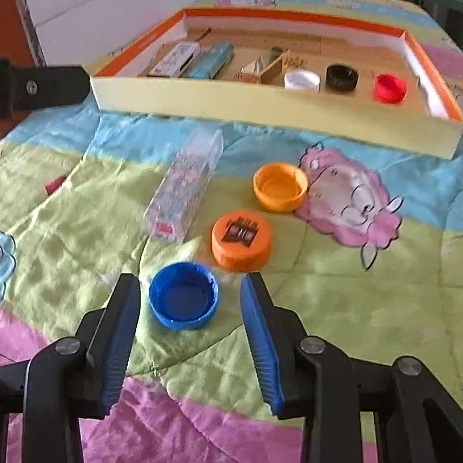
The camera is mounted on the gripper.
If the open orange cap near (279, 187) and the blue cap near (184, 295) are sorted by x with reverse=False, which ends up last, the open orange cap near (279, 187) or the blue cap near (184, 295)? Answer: The open orange cap.
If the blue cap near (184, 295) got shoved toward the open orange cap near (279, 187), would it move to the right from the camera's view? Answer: Yes.
